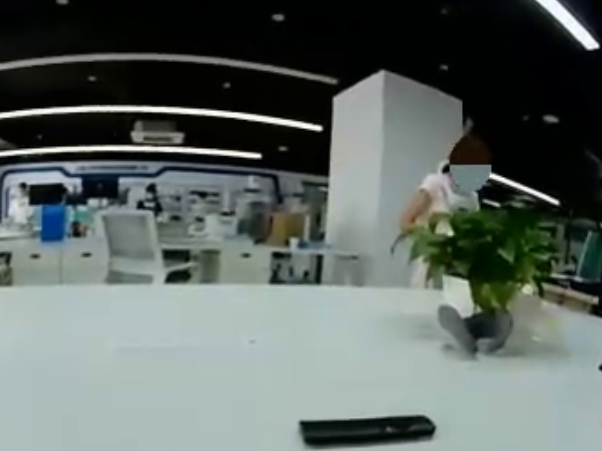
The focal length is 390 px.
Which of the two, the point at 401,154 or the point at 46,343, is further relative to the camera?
the point at 401,154

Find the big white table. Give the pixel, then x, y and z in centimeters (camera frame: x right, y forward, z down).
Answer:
(140, 419), at (-16.7, 33.8, 19.9)

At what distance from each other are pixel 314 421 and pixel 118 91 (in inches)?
174.71

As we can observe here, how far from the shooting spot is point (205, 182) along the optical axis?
5.226 metres

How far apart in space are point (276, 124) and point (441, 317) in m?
4.792

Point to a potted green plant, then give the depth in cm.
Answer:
(485, 274), 73.0 cm

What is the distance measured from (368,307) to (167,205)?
4544mm

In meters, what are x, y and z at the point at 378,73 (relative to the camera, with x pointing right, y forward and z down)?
(0.720, 3.281, -1.408)

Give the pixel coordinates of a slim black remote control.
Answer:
(367, 428)

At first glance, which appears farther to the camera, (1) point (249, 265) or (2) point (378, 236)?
(2) point (378, 236)

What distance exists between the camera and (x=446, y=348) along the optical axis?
0.694 metres

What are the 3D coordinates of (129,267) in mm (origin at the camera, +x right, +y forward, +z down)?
(-971, 2026, 214)

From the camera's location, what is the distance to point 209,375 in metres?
0.476

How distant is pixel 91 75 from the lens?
10.893 ft

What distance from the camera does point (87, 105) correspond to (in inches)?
160.27

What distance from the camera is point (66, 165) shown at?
4742 millimetres

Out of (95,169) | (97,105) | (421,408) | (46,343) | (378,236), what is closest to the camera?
(421,408)

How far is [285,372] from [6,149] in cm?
602.3

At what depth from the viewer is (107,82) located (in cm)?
357.9

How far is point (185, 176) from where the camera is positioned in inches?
202.80
